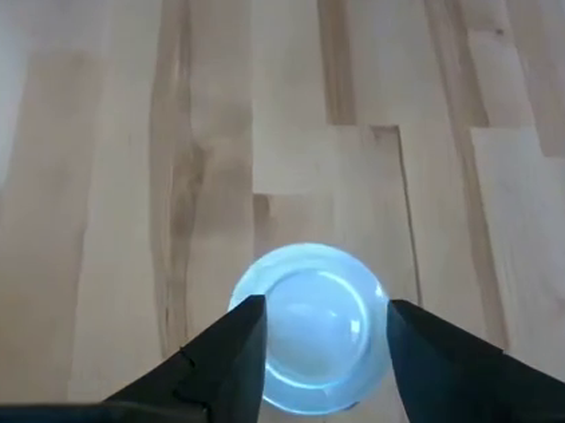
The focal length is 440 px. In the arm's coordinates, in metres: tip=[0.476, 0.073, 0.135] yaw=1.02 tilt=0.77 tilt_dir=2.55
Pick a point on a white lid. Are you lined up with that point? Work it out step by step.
White lid: at (312, 335)
Where the gripper would land if it went straight down: (326, 322)
Gap right in the picture ≈ -0.004 m
Gap up in the picture ≈ -0.003 m
Picture right, in the arm's axes = (cos(yaw), sin(yaw)) = (cos(1.02), sin(1.02)) = (0.523, 0.852)
Picture up, in the arm's axes = (-sin(yaw), cos(yaw)) = (-0.852, 0.523)
Move = gap right × picture right + gap up × picture up = -0.004 × (0.523, 0.852) + (-0.003) × (-0.852, 0.523) = (0.000, -0.005) m
New position = tip + move = (0.476, 0.073) + (0.000, -0.005) = (0.476, 0.068) m
Distance to move = √(0.000² + (-0.005)²) = 0.005 m
Lined up (within 0.02 m)? 0.005 < 0.02, so yes
